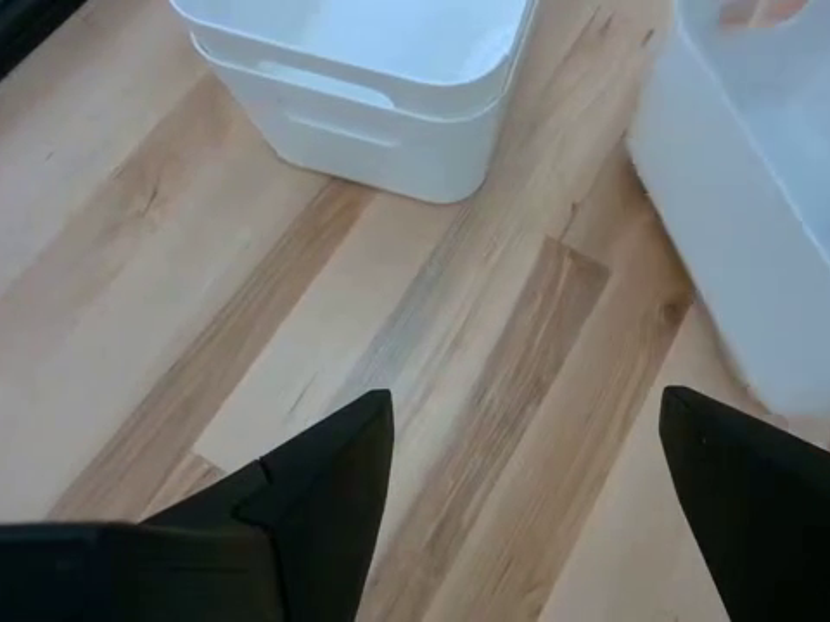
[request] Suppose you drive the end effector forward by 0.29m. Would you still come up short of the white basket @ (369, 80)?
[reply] Nope.
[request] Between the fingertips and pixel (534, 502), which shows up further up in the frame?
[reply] The fingertips.
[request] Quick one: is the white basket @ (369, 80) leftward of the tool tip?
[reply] Yep.
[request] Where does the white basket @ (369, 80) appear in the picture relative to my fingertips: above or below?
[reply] Above.
